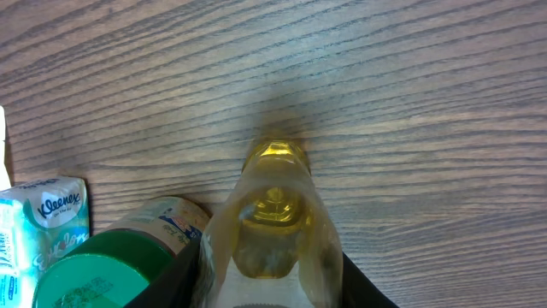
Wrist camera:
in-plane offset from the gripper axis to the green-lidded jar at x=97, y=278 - 0.077 m to the left; 0.030 m down
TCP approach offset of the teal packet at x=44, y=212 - 0.065 m
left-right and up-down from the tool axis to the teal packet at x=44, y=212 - 0.139 m to the left; 0.033 m down
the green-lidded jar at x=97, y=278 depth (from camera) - 0.122 m
